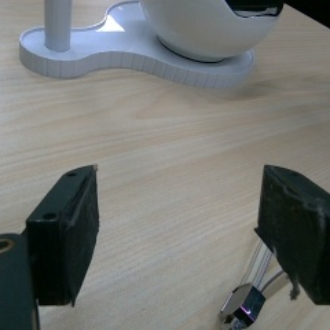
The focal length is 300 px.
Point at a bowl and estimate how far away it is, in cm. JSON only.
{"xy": [208, 21], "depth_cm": 23.5}
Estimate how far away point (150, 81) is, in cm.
26.5
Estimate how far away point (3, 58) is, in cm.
23.2
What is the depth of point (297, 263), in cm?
7.9
